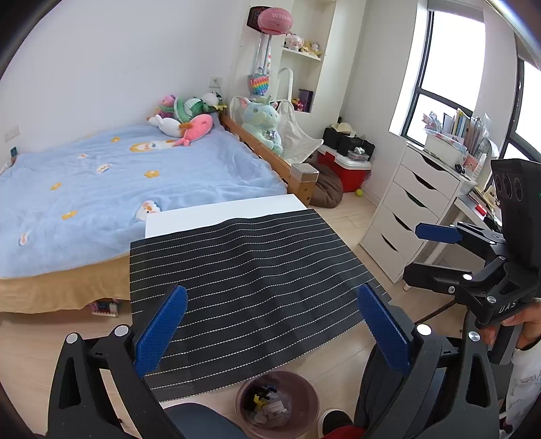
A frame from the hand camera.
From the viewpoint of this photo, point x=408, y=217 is 891 millimeters away.
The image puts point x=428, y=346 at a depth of 51 millimeters.
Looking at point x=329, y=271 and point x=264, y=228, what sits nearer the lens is point x=329, y=271.
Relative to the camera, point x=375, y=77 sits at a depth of 1282 millimeters.
